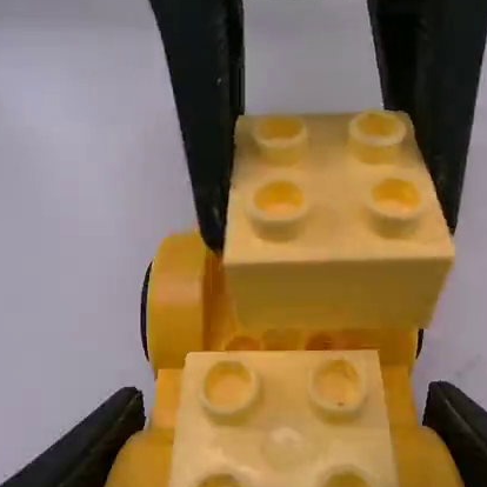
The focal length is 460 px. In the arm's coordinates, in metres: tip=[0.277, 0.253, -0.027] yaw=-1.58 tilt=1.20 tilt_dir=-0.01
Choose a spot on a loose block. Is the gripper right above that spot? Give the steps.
Loose block: pixel (340, 291)
Where the gripper would land: (290, 412)
Gap right in the image ≈ 0.008 m
Gap up in the image ≈ 0.003 m
Image right, in the arm's axes = (cos(yaw), sin(yaw)) = (cos(-1.58), sin(-1.58)) = (-0.009, -1.000)
Image up, in the arm's axes = (-sin(yaw), cos(yaw)) = (1.000, -0.009)
Move = gap right * image right + gap up * image up = 0.008 * (-0.009, -1.000) + 0.003 * (1.000, -0.009) = (0.003, -0.008) m
New position = tip + move = (0.277, 0.253) + (0.003, -0.008) = (0.280, 0.245) m
Distance to move = sqrt(0.003^2 + (-0.008)^2) = 0.009 m
Lined up (within 0.02 m)? 0.009 < 0.02, so yes
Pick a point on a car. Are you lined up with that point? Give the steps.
Car: pixel (179, 302)
Where the gripper would land: (290, 412)
Gap right in the image ≈ -0.021 m
Gap up in the image ≈ 0.014 m
Image right, in the arm's axes = (cos(yaw), sin(yaw)) = (cos(-1.58), sin(-1.58)) = (-0.009, -1.000)
Image up, in the arm's axes = (-sin(yaw), cos(yaw)) = (1.000, -0.009)
Move = gap right * image right + gap up * image up = -0.021 * (-0.009, -1.000) + 0.014 * (1.000, -0.009) = (0.014, 0.021) m
New position = tip + move = (0.277, 0.253) + (0.014, 0.021) = (0.291, 0.274) m
Distance to move = sqrt(0.014^2 + 0.021^2) = 0.025 m
Lined up (within 0.02 m)? 0.025 >= 0.02, so no
